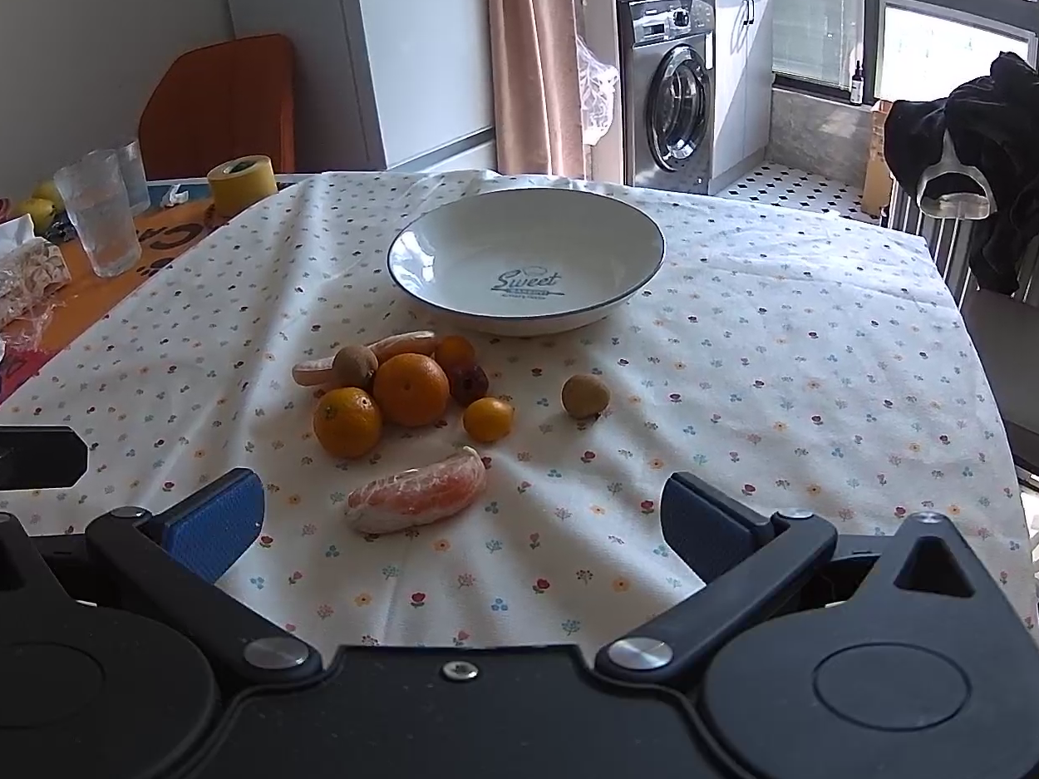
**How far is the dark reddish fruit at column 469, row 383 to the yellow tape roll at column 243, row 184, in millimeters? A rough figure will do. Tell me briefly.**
Roughly 451 millimetres in a straight line.

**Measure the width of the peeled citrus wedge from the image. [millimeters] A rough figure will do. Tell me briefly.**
About 29 millimetres across.

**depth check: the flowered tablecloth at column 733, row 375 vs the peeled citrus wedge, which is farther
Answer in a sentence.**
The flowered tablecloth is farther.

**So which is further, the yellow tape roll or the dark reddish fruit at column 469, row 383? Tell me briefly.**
Probably the yellow tape roll.

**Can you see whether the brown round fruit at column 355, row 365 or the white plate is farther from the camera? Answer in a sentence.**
I think the white plate.

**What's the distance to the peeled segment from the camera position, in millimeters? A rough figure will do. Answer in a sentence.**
The peeled segment sits about 377 millimetres away.

